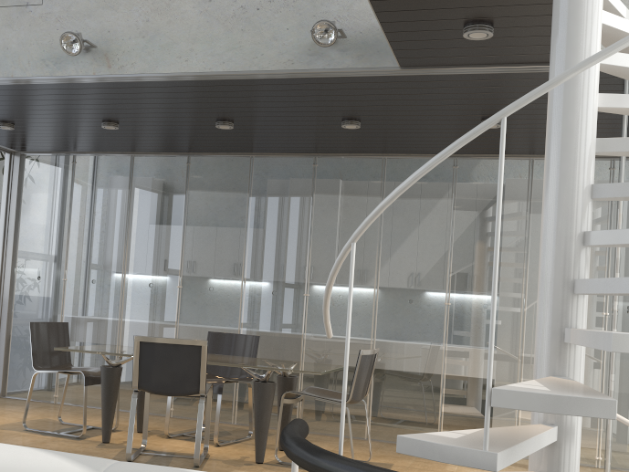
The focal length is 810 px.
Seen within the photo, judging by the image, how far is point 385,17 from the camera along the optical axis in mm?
4171

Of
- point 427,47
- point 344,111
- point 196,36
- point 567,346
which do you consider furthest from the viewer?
point 344,111

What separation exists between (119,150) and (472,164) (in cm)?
354

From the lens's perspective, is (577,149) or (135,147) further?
(135,147)

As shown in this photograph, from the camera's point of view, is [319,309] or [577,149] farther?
[319,309]

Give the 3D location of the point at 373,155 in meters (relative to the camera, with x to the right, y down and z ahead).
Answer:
(0.56, -0.76, 7.80)

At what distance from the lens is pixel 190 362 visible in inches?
228

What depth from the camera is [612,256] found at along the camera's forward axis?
23.6 feet

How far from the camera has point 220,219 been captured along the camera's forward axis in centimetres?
813

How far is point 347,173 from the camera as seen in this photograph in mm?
7858

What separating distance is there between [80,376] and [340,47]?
16.1ft

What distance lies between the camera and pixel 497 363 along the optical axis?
7.37 m

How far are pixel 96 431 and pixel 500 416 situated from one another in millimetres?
3591

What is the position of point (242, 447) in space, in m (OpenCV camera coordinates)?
(-0.60, 1.77, 6.68)

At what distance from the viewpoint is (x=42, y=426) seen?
22.7ft

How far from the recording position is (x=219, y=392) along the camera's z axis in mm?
6668

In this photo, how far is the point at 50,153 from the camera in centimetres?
866

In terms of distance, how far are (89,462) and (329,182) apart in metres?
5.72

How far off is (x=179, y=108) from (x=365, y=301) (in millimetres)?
2635

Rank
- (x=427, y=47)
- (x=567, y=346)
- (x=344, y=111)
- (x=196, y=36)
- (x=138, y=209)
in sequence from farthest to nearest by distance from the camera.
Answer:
(x=138, y=209) > (x=344, y=111) > (x=196, y=36) > (x=427, y=47) > (x=567, y=346)

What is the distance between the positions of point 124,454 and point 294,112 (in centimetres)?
292

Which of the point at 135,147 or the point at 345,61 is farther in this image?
the point at 135,147

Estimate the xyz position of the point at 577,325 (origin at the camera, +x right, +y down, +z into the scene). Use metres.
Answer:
(1.07, 0.37, 3.38)
